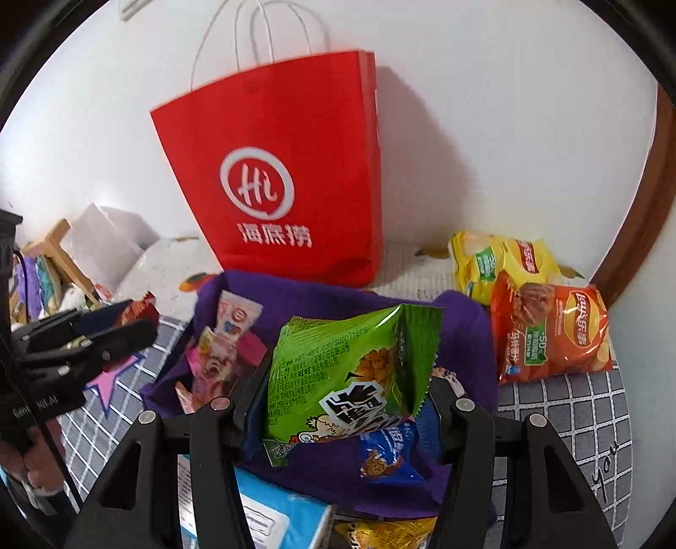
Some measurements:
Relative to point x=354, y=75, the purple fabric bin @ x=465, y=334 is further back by 9.7 cm.
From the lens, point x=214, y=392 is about 18.6 cm away.
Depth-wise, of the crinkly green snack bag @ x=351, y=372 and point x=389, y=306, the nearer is the crinkly green snack bag @ x=351, y=372.
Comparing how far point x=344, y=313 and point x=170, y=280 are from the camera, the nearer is point x=344, y=313.
